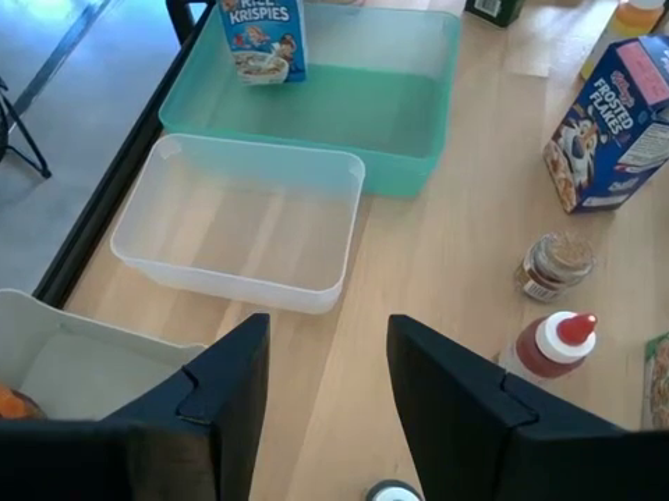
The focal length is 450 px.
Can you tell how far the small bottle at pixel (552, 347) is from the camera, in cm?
25.7 cm.
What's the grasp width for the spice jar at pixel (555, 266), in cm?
3.9 cm.
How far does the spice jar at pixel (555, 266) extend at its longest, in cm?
6.0 cm.
